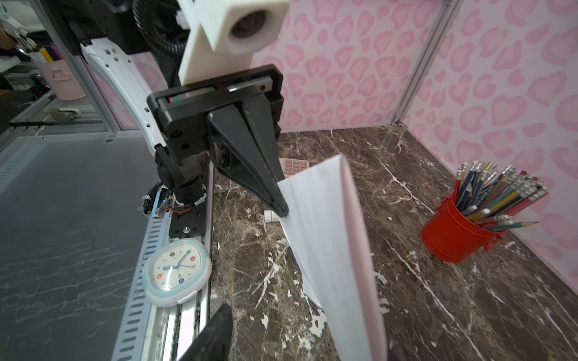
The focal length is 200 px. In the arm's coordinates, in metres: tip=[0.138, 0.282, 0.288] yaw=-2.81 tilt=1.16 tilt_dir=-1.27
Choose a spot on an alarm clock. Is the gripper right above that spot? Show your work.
Alarm clock: pixel (177, 268)
Spot straight below the gripper: (273, 341)
Offset right in the picture ≈ -0.168 m
Offset up in the picture ≈ 0.095 m
Picture right, in the arm's axes = (cos(yaw), sin(yaw)) = (cos(-2.81), sin(-2.81)) = (-0.946, -0.326)
Picture up, in the arm's axes = (-sin(yaw), cos(yaw)) = (0.326, -0.946)
Move = offset right × picture right + offset up × picture up = -0.168 × (-0.946, -0.326) + 0.095 × (0.326, -0.946) = (0.190, -0.035) m
Target = tip + move = (0.138, 0.282) + (0.190, -0.035) = (0.328, 0.247) m
Length of the move = √(0.190² + (-0.035)²) = 0.193 m
Lined up (within 0.02 m)? 0.193 ≥ 0.02, so no
